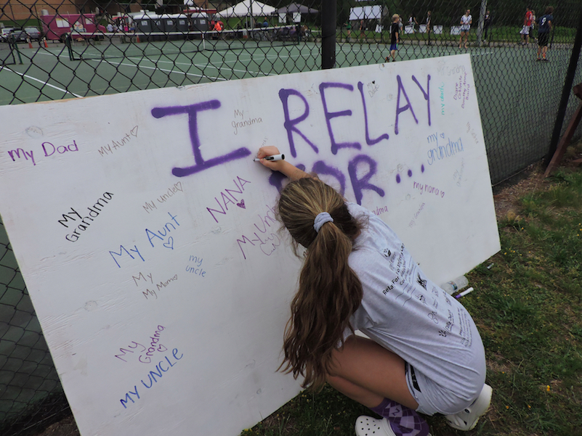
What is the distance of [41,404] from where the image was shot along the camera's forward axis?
1.99m

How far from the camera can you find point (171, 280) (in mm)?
1575

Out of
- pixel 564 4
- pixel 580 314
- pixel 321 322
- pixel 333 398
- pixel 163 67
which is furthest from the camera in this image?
pixel 163 67

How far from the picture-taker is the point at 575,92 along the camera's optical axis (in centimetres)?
427

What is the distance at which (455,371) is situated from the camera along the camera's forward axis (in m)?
1.59

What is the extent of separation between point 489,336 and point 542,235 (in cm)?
143

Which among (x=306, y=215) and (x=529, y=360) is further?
(x=529, y=360)

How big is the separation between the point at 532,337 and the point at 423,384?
115cm

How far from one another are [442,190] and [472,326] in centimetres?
116

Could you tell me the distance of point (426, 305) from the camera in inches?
61.8

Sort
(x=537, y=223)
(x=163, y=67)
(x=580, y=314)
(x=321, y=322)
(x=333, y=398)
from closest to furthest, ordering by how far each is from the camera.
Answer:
(x=321, y=322)
(x=333, y=398)
(x=580, y=314)
(x=537, y=223)
(x=163, y=67)

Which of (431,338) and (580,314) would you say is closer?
(431,338)

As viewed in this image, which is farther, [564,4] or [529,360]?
[564,4]

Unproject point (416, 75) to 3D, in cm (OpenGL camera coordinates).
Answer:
(79, 90, -252)

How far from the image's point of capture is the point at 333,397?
80.5 inches

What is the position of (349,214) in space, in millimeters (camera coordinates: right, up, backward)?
(228, 14, -1551)

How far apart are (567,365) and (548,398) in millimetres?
282

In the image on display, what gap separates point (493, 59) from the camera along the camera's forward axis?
11462 millimetres

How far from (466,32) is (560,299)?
4.04 metres

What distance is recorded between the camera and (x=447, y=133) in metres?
2.71

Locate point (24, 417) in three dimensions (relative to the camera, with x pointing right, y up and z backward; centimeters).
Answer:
(-129, -97, -193)

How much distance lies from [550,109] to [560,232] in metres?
3.62

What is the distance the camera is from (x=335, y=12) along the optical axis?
7.19 feet
